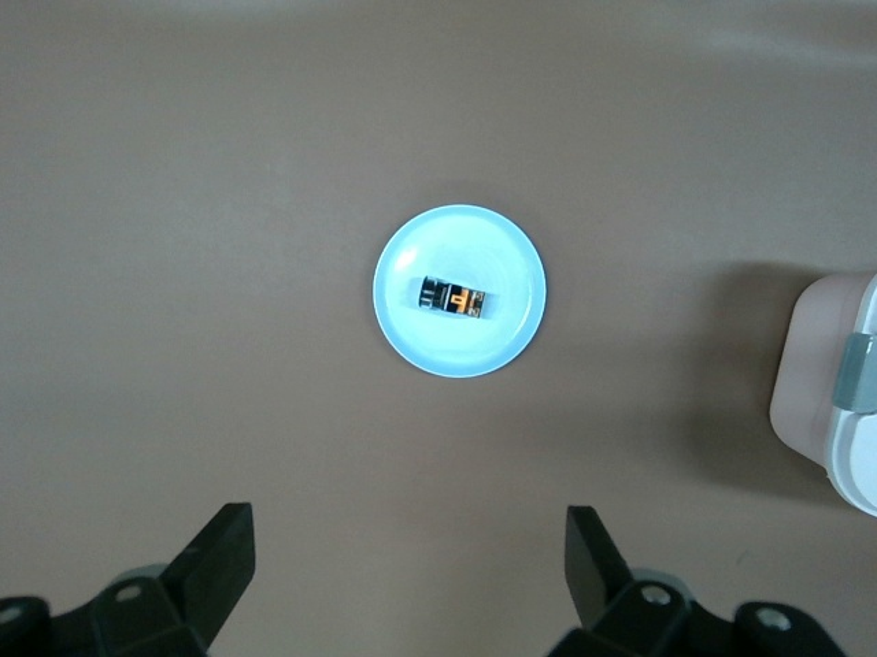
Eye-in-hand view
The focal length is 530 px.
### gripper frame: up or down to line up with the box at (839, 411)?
To aim directly at the box at (839, 411), the end effector must shift, in its own frame, down.

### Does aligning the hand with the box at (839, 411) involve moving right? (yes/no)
Yes.

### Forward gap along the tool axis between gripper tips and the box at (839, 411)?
The box at (839, 411) lies ahead of the gripper tips, along the gripper axis, by 0.275 m.

